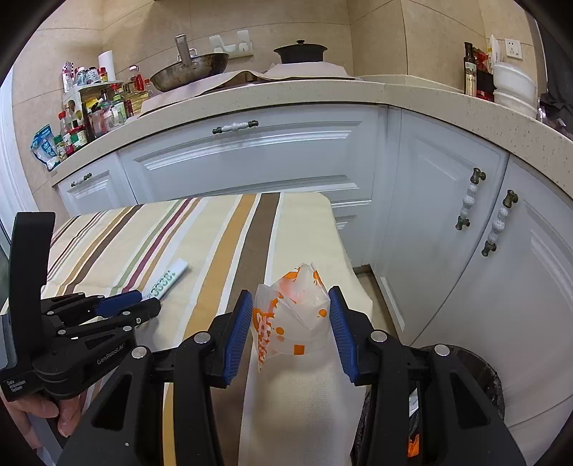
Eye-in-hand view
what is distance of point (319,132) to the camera Looks like 53cm.
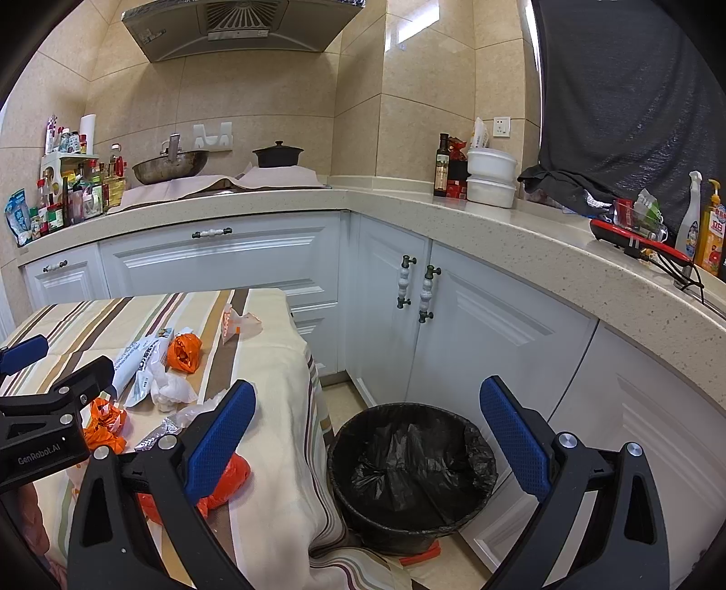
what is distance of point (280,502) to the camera Looks like 17cm.
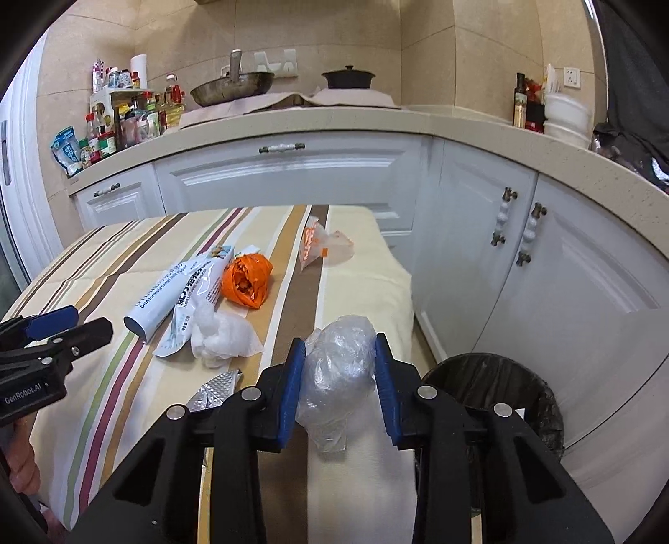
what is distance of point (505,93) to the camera Looks like 57cm.
